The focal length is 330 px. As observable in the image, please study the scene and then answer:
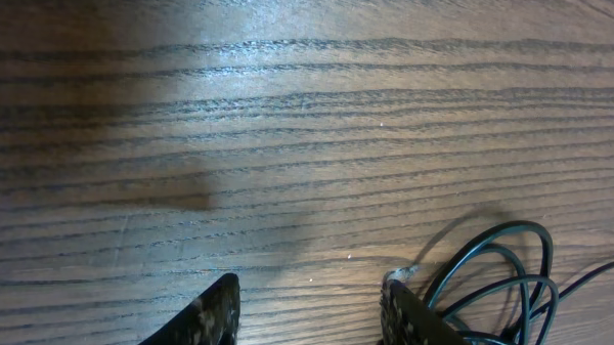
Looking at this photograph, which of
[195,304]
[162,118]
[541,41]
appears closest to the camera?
[195,304]

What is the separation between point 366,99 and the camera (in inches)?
4.80

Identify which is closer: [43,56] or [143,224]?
[43,56]

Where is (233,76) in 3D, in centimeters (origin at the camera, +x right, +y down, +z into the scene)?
(-2.2, -2.9, 10.2)

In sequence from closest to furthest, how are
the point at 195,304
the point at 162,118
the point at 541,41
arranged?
the point at 195,304 → the point at 162,118 → the point at 541,41

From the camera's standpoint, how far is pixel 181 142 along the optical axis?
103 mm

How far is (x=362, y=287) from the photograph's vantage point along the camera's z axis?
15.4cm

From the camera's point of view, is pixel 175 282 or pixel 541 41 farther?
pixel 541 41

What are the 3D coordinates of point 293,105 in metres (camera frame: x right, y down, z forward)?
(-0.005, -0.022, 0.112)

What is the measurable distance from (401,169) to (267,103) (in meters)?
0.06

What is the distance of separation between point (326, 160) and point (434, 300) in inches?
4.06

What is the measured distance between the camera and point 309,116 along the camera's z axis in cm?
11.6

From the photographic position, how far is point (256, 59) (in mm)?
103

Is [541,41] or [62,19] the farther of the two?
[541,41]

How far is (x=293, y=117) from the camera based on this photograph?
0.11 m

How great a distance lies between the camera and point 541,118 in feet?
0.54

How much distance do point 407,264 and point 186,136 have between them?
118mm

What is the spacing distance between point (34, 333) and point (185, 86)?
0.297ft

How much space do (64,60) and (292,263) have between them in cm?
9.8

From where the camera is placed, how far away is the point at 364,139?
0.13 meters

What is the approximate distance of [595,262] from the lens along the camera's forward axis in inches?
9.59

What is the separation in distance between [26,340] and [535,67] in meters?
0.22

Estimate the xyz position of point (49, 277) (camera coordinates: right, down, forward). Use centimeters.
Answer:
(-7.7, 3.2, 10.1)
